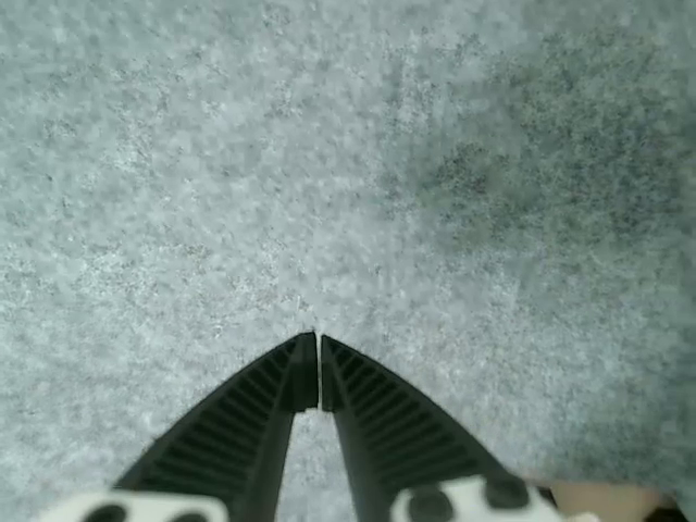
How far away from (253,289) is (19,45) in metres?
0.11

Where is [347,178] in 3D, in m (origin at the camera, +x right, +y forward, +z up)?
(0.003, 0.165, 0.026)

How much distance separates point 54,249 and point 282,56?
0.11m

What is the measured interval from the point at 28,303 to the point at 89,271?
0.03 metres

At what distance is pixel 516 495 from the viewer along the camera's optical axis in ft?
0.24

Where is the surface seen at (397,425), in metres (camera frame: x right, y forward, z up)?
(0.011, 0.097, -0.033)

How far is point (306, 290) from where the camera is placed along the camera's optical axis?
0.18 metres

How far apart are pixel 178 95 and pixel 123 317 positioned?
3.47 inches

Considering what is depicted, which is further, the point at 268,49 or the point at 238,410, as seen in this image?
the point at 268,49

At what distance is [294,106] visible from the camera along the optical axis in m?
0.16

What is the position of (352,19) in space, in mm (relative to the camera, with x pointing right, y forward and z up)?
(4, 150, 71)

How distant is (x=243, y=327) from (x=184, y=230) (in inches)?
1.67

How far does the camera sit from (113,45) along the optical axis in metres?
0.16

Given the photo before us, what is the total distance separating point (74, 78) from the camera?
0.538 feet

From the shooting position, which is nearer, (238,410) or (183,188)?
(238,410)

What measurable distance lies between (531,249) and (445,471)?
0.10m

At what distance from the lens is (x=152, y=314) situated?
0.630ft

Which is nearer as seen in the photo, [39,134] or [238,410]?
[238,410]

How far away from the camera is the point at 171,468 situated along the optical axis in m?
0.08

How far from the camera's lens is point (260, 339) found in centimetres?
18.8

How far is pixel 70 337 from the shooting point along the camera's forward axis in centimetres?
19.8
